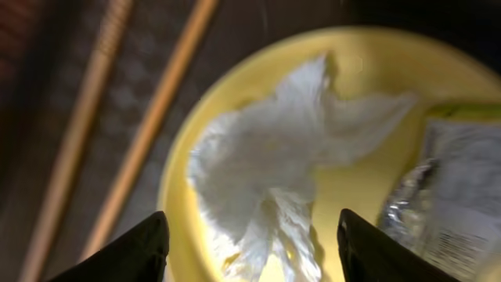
<question>To remove the part of the round yellow plate @ (353, 195) from the shot by discarding one half, right or left, which half goes?</question>
<answer>right</answer>
<question>If this photo is mirrored horizontally, which side of the green-yellow wrapper @ (453, 188) will the crumpled white tissue @ (269, 157) be on, right or left?</question>
<answer>right</answer>
<question>Which way should the wrist camera pan, left or right, to push the green-yellow wrapper @ (453, 188) out of the image soonest?</question>
<answer>left</answer>
